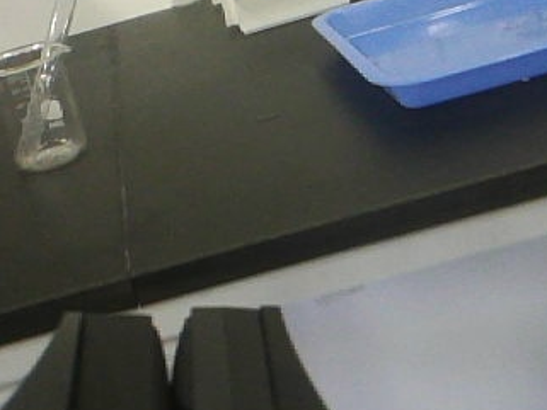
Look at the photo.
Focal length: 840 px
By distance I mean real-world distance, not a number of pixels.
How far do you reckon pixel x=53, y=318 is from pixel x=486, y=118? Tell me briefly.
13.2 inches or so.
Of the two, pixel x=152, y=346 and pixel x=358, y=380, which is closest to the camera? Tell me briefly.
Pixel x=152, y=346 is in front.
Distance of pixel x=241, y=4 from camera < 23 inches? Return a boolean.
False
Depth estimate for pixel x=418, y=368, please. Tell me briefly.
42.2 inches.
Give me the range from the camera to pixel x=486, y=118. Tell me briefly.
24.7 inches from the camera.
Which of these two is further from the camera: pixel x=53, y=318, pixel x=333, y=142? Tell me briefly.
Pixel x=333, y=142 is the more distant one.
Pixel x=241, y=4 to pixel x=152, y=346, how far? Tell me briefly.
Around 34.5 inches, point to point.
